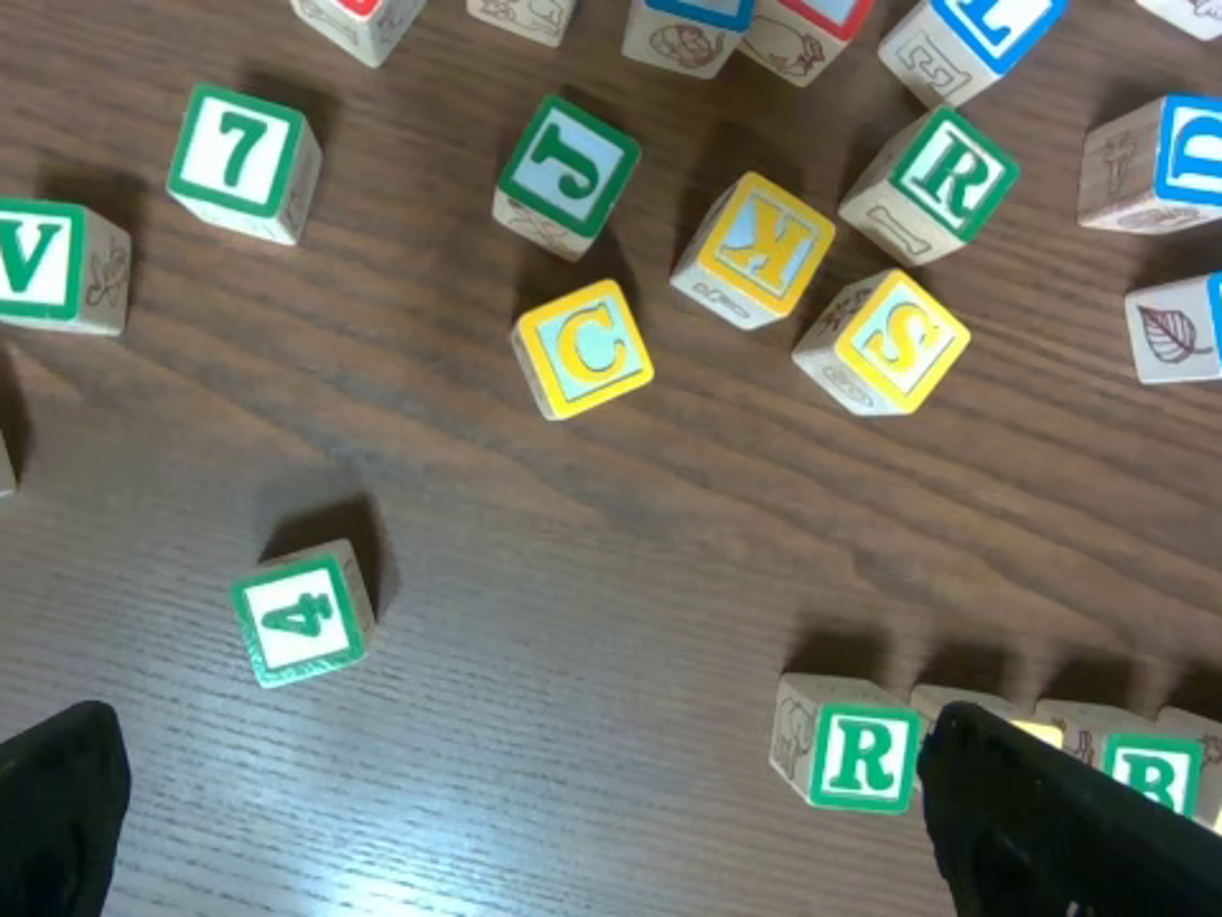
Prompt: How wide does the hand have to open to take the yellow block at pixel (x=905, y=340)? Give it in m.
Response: Around 0.030 metres across.

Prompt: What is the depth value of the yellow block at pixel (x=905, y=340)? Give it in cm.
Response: Around 22.9 centimetres.

